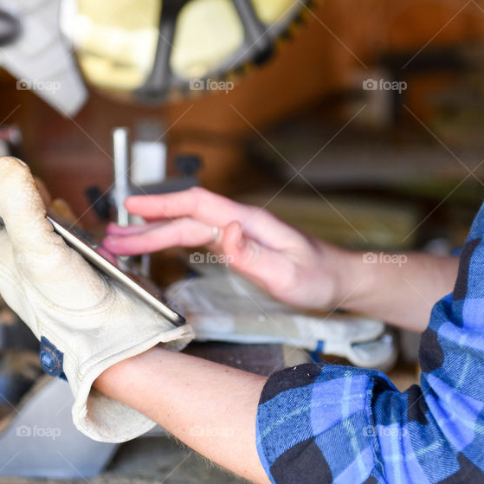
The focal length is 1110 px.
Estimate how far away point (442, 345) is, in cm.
63.6
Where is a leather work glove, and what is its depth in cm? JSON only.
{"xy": [53, 288], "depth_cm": 69.9}
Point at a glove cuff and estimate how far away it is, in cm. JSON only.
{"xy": [112, 410], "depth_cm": 73.6}
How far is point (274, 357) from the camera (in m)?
0.849
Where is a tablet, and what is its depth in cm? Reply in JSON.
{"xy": [63, 231], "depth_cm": 69.9}
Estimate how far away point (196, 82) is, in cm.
112.5
